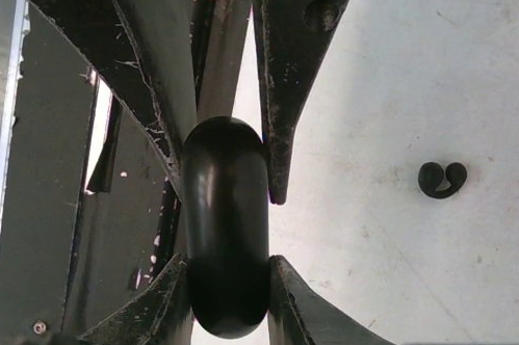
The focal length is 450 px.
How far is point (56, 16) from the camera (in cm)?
9.2
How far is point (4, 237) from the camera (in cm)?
32.3
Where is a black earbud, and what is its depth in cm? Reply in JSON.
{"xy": [432, 176], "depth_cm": 26.1}
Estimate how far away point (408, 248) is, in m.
0.28
